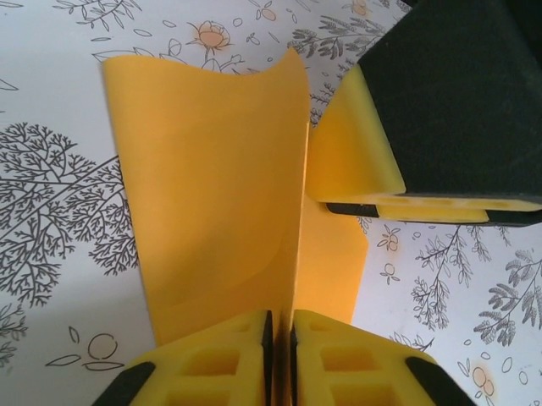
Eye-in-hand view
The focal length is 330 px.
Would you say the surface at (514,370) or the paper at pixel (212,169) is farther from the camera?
The surface at (514,370)
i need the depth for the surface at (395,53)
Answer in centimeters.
About 7.9 centimeters
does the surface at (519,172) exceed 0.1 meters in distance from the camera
No
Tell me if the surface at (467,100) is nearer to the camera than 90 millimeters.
Yes
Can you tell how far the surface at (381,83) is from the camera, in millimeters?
About 80 millimeters
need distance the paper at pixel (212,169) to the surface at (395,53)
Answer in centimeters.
About 8.0 centimeters
